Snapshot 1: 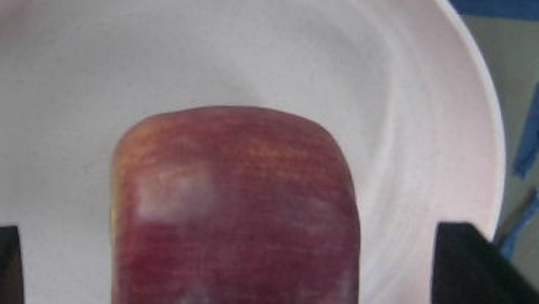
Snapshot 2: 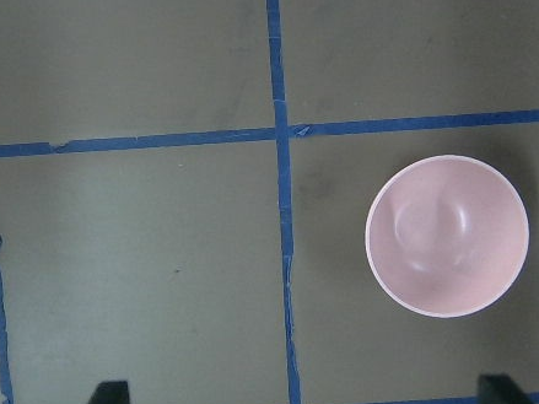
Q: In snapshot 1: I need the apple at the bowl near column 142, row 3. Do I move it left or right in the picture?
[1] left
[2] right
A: 1
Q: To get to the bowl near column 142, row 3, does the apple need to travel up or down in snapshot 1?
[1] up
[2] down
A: 1
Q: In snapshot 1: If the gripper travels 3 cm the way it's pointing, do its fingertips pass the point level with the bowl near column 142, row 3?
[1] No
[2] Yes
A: 1
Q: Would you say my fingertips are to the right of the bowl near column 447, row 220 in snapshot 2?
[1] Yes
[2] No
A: 2
